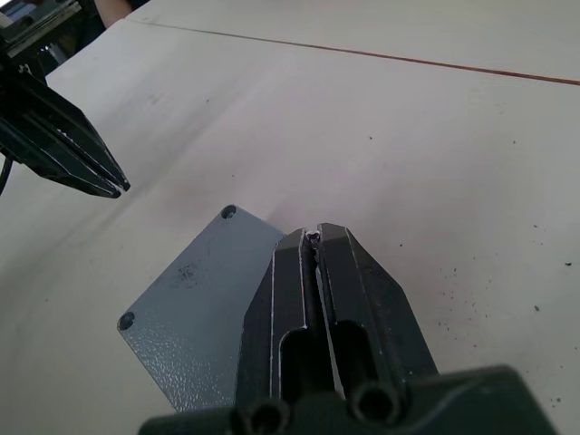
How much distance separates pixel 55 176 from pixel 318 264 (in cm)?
13.1

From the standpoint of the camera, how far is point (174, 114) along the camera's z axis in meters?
0.29

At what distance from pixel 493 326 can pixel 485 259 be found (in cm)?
3.0

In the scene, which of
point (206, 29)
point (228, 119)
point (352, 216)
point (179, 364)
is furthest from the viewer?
point (206, 29)

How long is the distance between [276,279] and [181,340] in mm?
55

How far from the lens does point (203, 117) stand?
0.28 m

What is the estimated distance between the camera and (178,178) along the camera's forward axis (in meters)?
0.24

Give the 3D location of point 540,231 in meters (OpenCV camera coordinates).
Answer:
(0.114, 0.007, 0.159)

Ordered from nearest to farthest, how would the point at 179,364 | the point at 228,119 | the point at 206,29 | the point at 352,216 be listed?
the point at 179,364, the point at 352,216, the point at 228,119, the point at 206,29

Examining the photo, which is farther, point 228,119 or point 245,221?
point 228,119

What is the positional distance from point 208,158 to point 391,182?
0.12 meters

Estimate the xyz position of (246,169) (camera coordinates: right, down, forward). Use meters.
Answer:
(-0.027, -0.030, 0.228)

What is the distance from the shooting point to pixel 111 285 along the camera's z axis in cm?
20.2

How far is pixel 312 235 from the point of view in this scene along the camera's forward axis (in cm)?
11.0

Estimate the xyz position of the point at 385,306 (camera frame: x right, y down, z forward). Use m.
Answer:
(0.017, 0.017, 0.065)

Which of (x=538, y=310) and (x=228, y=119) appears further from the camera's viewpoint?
(x=228, y=119)

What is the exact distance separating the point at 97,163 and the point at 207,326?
3.24 inches

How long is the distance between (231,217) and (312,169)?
3.25 inches

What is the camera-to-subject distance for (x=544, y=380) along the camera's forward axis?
126 millimetres

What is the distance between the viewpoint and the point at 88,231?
0.763 ft

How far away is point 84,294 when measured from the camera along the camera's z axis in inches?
7.96

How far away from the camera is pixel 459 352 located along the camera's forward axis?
136 millimetres
